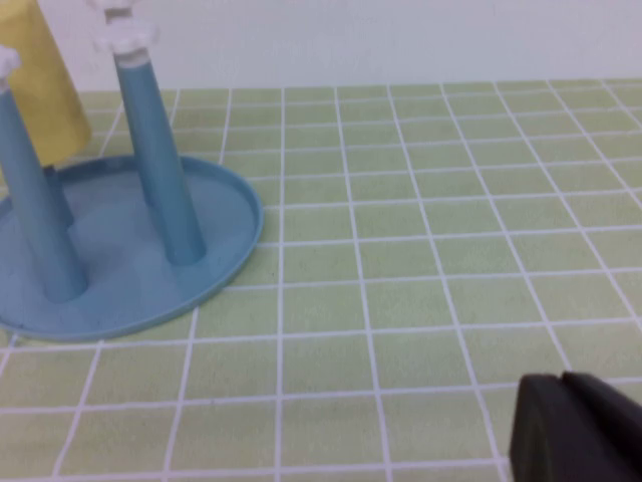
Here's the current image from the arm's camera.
Operator: depth of pixel (92, 151)
Options: 0.286 metres | 1.569 metres | 0.889 metres | 0.504 metres
Robot: 0.504 metres
Operator: Tell me the distance from the viewpoint to pixel (235, 402).
Options: 0.178 metres | 0.309 metres
Robot: 0.309 metres
Operator: Compare the depth of pixel (495, 376) and pixel (293, 232); which is closer to the camera?
Options: pixel (293, 232) | pixel (495, 376)
Robot: pixel (495, 376)
Operator: Is pixel (168, 454) more in the foreground than pixel (289, 268)?
Options: Yes | No
Robot: Yes
Operator: Looking at this photo, what's the depth of pixel (571, 230)?
Options: 0.736 metres | 0.414 metres
Robot: 0.414 metres
